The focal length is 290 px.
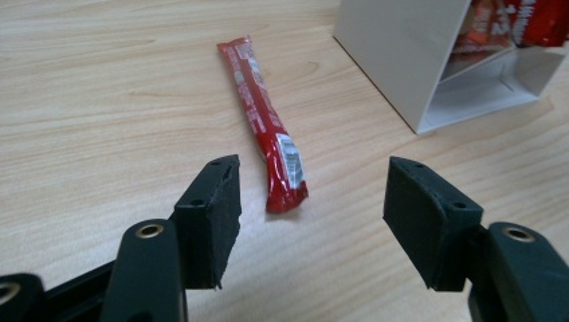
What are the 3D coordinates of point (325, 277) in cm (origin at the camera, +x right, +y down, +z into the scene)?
(1.9, 5.5, 13.9)

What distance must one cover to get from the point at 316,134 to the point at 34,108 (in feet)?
0.570

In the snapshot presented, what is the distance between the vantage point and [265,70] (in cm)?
22.4

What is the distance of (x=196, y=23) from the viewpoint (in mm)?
249

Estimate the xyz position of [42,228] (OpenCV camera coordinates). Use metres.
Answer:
(-0.113, 0.032, 0.135)

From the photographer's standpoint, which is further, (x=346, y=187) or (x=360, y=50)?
(x=360, y=50)

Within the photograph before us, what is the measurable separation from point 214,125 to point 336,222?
0.096 meters

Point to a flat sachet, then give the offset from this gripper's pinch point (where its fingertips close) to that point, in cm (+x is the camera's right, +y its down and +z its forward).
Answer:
(263, 126), offset (-2.2, -2.8, 6.0)

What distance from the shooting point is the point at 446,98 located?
0.753 ft

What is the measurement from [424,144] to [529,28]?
3.30 inches

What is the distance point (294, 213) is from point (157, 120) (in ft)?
0.340

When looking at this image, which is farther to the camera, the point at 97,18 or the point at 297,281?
the point at 97,18

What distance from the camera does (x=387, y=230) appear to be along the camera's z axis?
15.8 centimetres

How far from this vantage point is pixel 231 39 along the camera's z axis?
242mm

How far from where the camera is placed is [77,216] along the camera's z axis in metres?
0.140

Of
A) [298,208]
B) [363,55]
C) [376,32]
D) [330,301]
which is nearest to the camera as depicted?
[330,301]

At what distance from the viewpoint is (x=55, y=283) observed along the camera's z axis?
12.3 cm

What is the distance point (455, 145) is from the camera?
0.666ft
